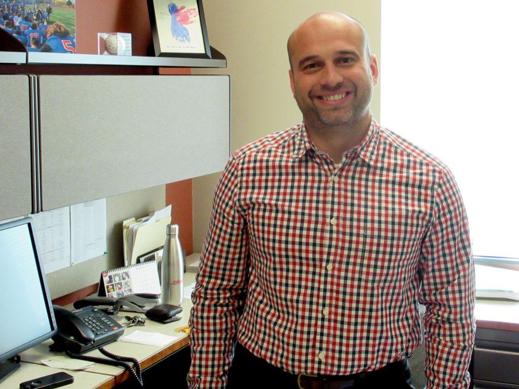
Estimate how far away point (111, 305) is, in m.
2.281
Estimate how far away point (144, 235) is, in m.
2.631
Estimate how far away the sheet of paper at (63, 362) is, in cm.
179.7
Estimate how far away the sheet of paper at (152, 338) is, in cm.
200.2
